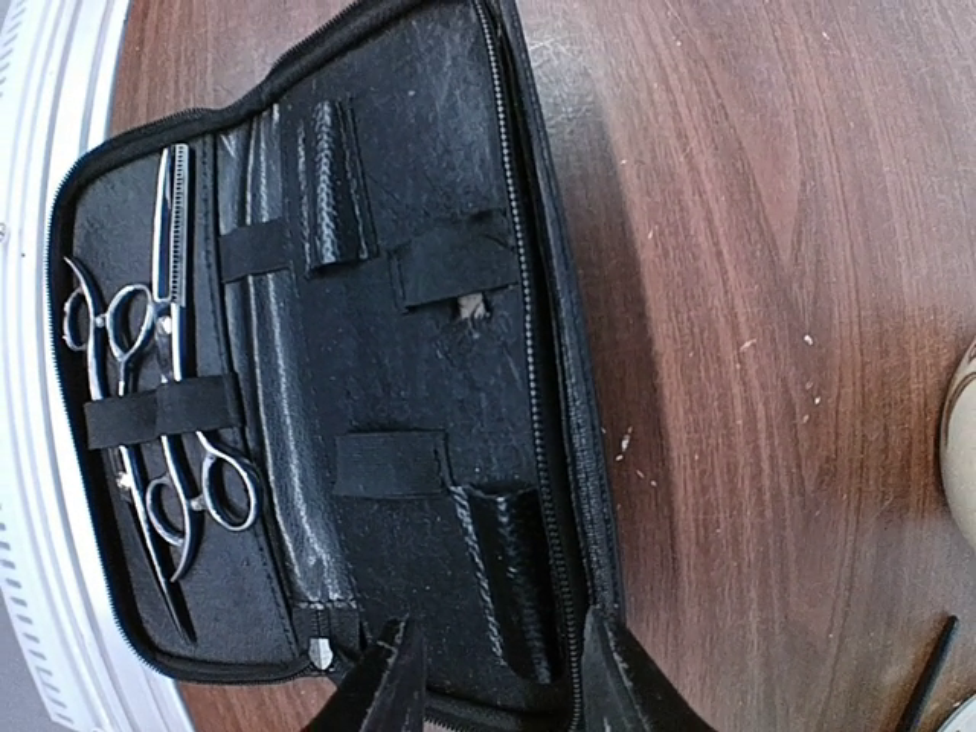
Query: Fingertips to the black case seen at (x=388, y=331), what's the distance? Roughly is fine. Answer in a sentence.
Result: The Euclidean distance from the gripper fingertips to the black case seen at (x=388, y=331) is 0.08 m.
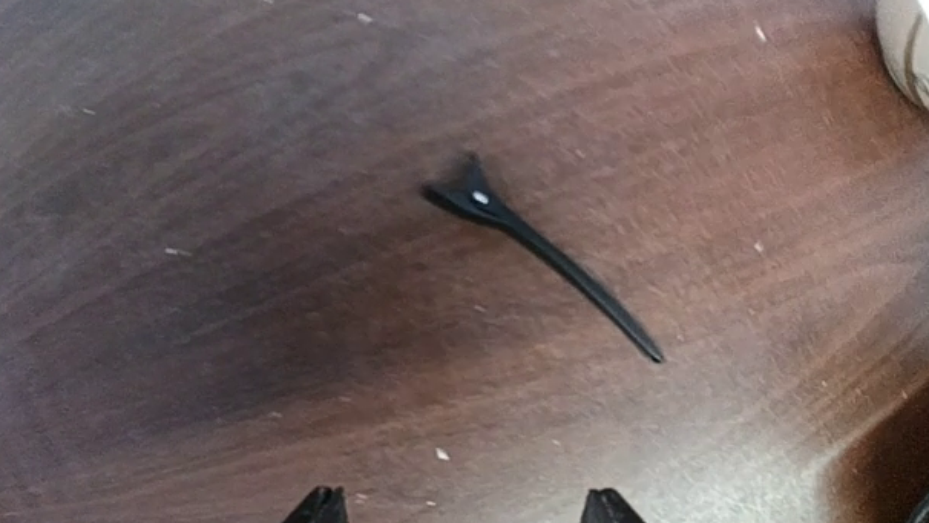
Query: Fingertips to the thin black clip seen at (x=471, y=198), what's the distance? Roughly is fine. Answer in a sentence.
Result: The Euclidean distance from the gripper fingertips to the thin black clip seen at (x=471, y=198) is 0.13 m.
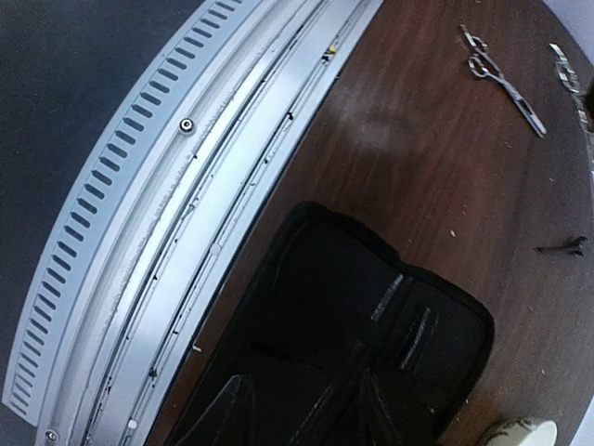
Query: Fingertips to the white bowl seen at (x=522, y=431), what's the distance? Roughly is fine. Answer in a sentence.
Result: The Euclidean distance from the gripper fingertips to the white bowl seen at (x=522, y=431) is 0.31 m.
